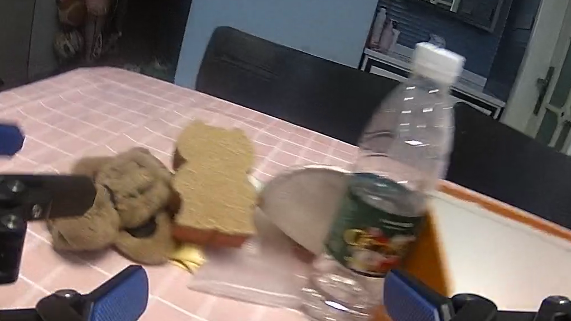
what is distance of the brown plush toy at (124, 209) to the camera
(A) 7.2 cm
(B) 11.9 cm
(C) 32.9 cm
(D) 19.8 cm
C

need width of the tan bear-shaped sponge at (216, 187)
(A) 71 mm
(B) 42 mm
A

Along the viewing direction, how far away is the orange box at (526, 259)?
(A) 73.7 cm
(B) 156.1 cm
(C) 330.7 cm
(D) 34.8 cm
D

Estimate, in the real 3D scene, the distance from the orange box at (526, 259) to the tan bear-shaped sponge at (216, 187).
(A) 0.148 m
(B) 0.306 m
B

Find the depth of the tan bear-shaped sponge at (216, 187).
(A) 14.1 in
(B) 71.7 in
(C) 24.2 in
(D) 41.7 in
A

